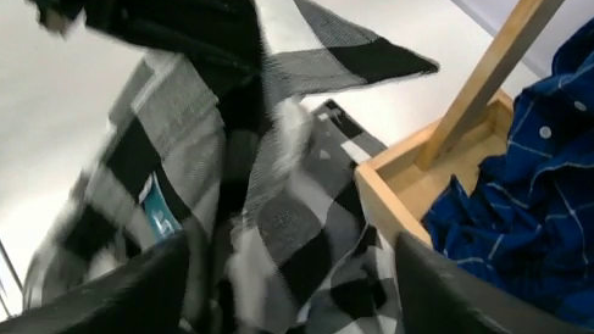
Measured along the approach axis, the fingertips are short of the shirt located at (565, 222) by 191 millimetres.
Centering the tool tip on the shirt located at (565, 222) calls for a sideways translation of 273 millimetres to the right.
